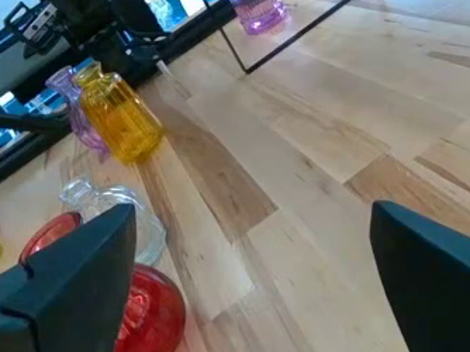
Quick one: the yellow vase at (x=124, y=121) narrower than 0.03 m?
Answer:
No
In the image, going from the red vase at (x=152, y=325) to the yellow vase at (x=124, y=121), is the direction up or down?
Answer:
Up
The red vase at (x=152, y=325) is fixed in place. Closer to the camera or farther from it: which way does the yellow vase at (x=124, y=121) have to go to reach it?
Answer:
Closer
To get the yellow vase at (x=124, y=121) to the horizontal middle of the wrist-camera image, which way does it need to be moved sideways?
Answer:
Right
